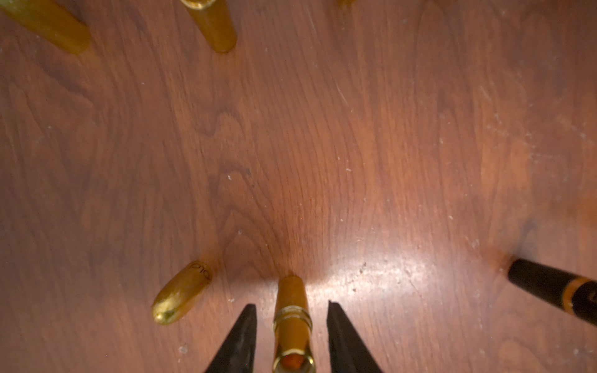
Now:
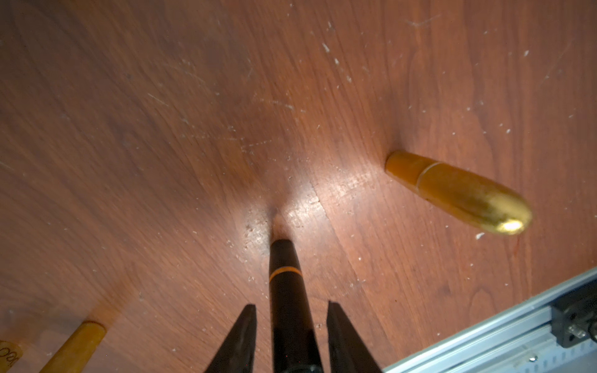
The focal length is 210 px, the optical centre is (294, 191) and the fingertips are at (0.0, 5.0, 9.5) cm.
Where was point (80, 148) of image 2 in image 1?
[406, 106]
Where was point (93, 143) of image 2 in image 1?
[418, 107]
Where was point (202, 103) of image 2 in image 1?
[515, 108]
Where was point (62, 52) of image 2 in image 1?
[439, 40]
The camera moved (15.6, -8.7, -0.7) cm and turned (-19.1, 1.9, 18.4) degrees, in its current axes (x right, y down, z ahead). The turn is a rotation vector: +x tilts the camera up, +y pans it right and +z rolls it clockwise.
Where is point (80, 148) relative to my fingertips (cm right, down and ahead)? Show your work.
In image 1: (406, 106)
Lens distortion: small
With the camera's turn undone = (406, 106) rotated by (19.1, -1.9, -18.4) degrees = (372, -31)
Shift in x = 372 − 80 = 292 px
Pixels from centre = 372 − 294 = 78 px
Depth = (focal length × move right − pixels from centre × move ahead) ÷ shift = (210 × 15.6 − 78 × (-0.7)) ÷ 292 = (3276 − (-54.6)) ÷ 292 = 3330.6 ÷ 292 = 11.4 cm
Right of the camera = (x − centre x) × depth ÷ focal length = (80 − 294) × 11.4 ÷ 210 = -11.6 cm
Down from the camera = (y − centre y) × depth ÷ focal length = (148 − 191) × 11.4 ÷ 210 = -2.3 cm
Offset = (right, down, depth) − fingertips = (-11.6, -2.3, 11.4) − (0.0, 5.0, 9.5) = (-11.6, -7.3, 1.9) cm
Between the fingers? no
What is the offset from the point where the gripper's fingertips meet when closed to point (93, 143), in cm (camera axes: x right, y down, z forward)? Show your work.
In image 1: (418, 107)
Lens distortion: small
With the camera's turn undone = (418, 107) rotated by (19.1, -1.9, -18.4) degrees = (387, -34)
Shift in x = 387 − 93 = 294 px
Pixels from centre = 387 − 294 = 93 px
Depth = (focal length × move right − pixels from centre × move ahead) ÷ shift = (210 × 15.6 − 93 × (-0.7)) ÷ 294 = (3276 − (-65.1)) ÷ 294 = 3341.1 ÷ 294 = 11.4 cm
Right of the camera = (x − centre x) × depth ÷ focal length = (93 − 294) × 11.4 ÷ 210 = -10.9 cm
Down from the camera = (y − centre y) × depth ÷ focal length = (143 − 191) × 11.4 ÷ 210 = -2.6 cm
Offset = (right, down, depth) − fingertips = (-10.9, -2.6, 11.4) − (0.0, 5.0, 9.5) = (-10.9, -7.6, 1.9) cm
Between the fingers? no
